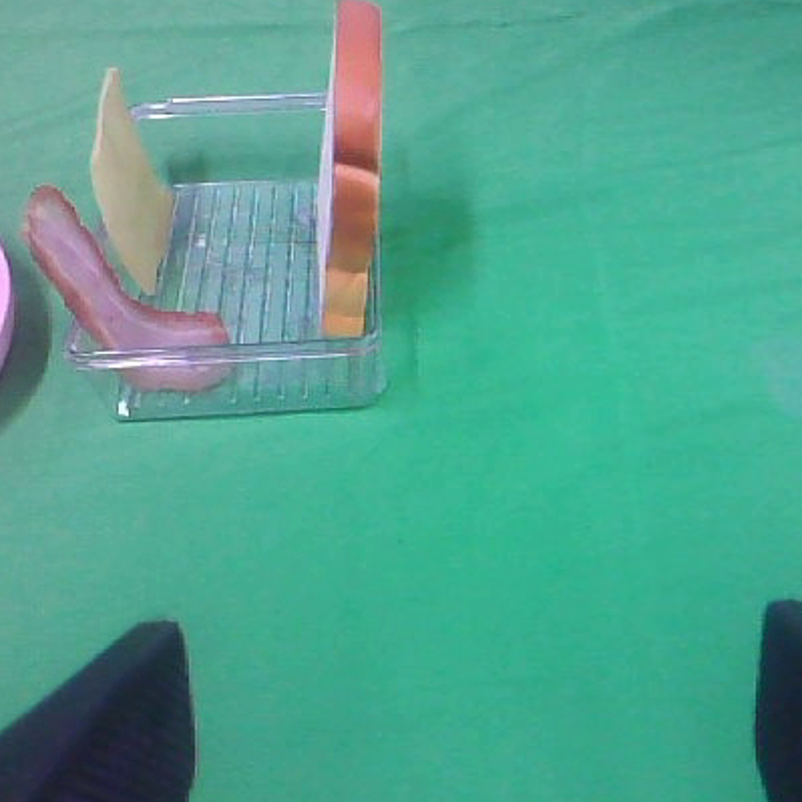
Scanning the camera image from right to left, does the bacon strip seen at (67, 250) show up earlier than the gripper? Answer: no
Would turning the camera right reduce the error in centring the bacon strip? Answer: no
